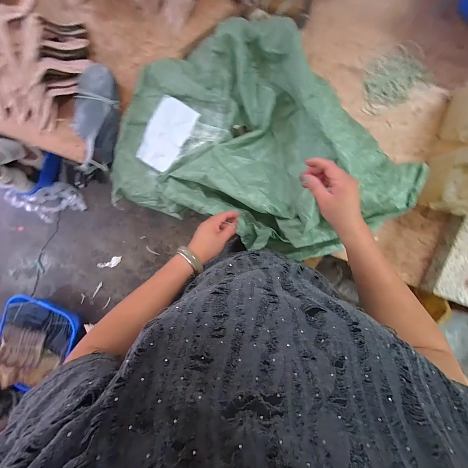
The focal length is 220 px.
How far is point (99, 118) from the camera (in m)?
0.63
